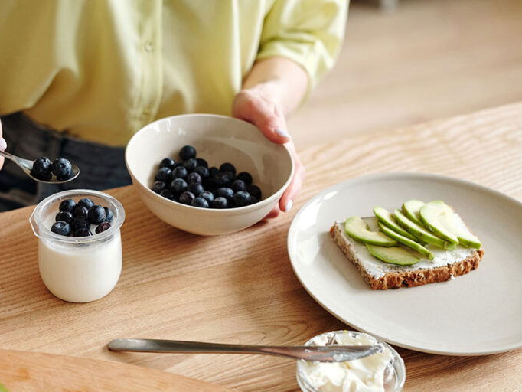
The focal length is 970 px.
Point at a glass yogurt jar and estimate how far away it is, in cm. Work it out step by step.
Pixel: (79, 253)
Edge pixels: (69, 191), (86, 301)
Apparent size = sqrt((86 - 69)^2 + (301 - 191)^2) = 111 px
Actual size ≈ 8.1 cm
Distance from the camera = focal length * actual size / apparent size = 970 * 8.1 / 111 = 70.8 cm
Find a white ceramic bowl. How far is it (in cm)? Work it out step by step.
Pixel: (216, 152)
Edge pixels: (125, 157), (289, 178)
Apparent size = sqrt((289 - 125)^2 + (178 - 157)^2) = 165 px
Actual size ≈ 13.7 cm
Distance from the camera = focal length * actual size / apparent size = 970 * 13.7 / 165 = 80.5 cm
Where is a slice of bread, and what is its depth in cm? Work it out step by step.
Pixel: (404, 273)
Edge pixels: (334, 240), (476, 267)
Apparent size = sqrt((476 - 334)^2 + (267 - 240)^2) = 145 px
Actual size ≈ 10.8 cm
Distance from the camera = focal length * actual size / apparent size = 970 * 10.8 / 145 = 72.2 cm
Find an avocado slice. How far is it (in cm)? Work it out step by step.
Pixel: (421, 231)
Edge pixels: (393, 215), (454, 249)
Apparent size = sqrt((454 - 393)^2 + (249 - 215)^2) = 70 px
Actual size ≈ 5.3 cm
Distance from the camera = focal length * actual size / apparent size = 970 * 5.3 / 70 = 73.4 cm
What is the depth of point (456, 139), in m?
0.881
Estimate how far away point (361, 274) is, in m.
0.732
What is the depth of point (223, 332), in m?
0.689
